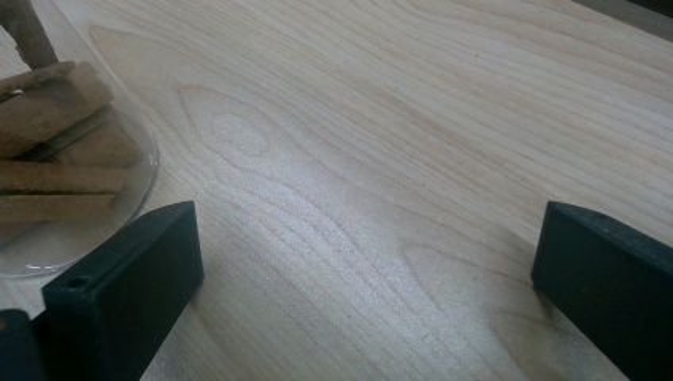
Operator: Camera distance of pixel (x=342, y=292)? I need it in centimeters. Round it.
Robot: I'd estimate 8 cm.
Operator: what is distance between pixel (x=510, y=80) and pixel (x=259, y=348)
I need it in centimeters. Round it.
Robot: That's roughly 11 cm.
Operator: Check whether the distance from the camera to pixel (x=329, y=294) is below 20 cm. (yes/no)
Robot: yes
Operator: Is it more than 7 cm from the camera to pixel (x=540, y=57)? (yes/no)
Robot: yes
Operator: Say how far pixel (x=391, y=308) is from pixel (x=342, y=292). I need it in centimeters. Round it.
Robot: Approximately 1 cm.
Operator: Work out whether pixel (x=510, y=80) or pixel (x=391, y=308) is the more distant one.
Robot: Pixel (x=510, y=80), I'd say.
